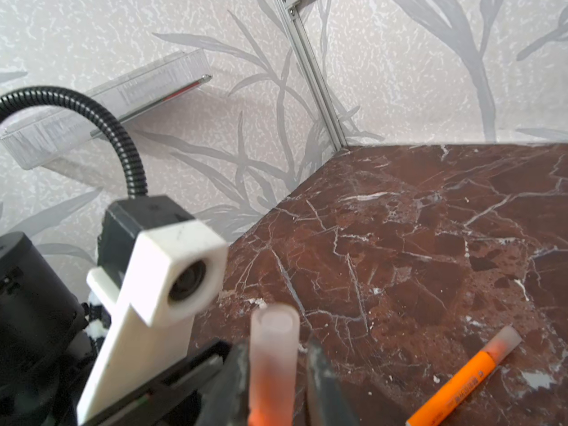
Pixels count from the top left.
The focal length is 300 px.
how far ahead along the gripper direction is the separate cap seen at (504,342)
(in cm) 12.3
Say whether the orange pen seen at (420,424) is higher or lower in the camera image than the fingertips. lower
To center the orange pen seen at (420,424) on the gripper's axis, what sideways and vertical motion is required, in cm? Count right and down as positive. (12.8, 20.2)
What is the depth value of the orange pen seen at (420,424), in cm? 25.8
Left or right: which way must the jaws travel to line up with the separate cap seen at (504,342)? right
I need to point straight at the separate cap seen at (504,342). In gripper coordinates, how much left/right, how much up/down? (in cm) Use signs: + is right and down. (21.6, 16.2)
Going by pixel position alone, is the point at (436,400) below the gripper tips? yes
